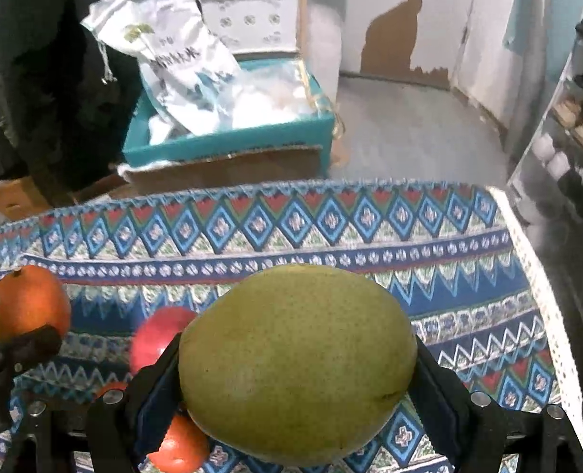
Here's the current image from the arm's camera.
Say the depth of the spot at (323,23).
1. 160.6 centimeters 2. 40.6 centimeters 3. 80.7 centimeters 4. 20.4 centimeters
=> 3.
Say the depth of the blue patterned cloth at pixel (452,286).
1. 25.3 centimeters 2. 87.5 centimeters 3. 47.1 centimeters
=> 1.
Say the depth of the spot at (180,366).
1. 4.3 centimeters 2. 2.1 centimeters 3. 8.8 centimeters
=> 3.
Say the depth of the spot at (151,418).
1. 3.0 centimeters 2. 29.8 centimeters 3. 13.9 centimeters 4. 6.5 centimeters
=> 4.
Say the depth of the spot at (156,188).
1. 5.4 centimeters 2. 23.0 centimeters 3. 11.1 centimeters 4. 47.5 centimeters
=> 4.
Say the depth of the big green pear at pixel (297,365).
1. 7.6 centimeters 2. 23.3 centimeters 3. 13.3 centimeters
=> 1.
